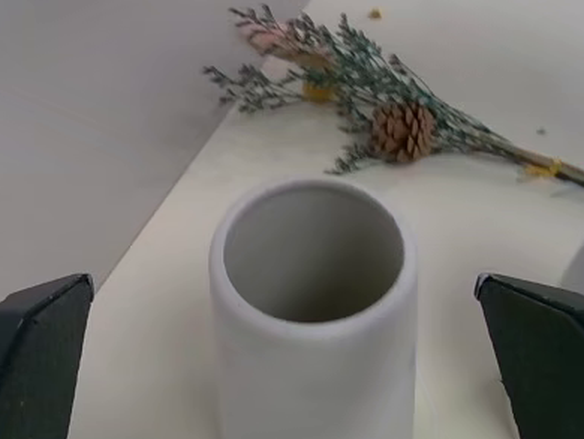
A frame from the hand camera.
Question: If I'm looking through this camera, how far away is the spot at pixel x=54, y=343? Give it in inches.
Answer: About 3.1 in from the camera.

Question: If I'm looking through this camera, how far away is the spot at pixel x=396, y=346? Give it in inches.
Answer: About 6.9 in from the camera.

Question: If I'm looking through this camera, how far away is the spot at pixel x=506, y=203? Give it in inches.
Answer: About 13.5 in from the camera.

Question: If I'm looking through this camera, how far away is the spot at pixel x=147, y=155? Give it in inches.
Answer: About 15.1 in from the camera.

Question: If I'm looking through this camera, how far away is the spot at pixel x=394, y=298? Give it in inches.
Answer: About 6.4 in from the camera.

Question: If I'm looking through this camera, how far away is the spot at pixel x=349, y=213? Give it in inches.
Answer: About 7.6 in from the camera.

